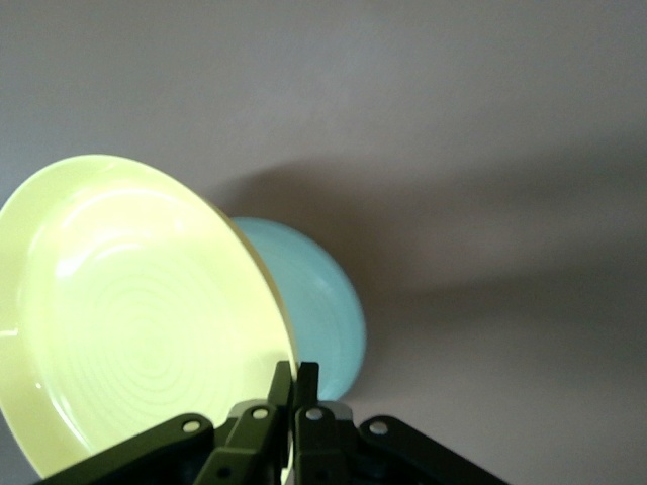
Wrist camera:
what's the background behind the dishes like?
a plain grey surface with shadows
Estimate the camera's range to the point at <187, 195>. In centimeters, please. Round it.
16 cm
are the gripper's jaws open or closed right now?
closed, or very nearly
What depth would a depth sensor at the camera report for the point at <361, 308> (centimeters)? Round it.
30 cm
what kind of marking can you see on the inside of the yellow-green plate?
it has faint concentric rings around its middle.
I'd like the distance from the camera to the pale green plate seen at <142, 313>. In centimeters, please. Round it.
20 cm
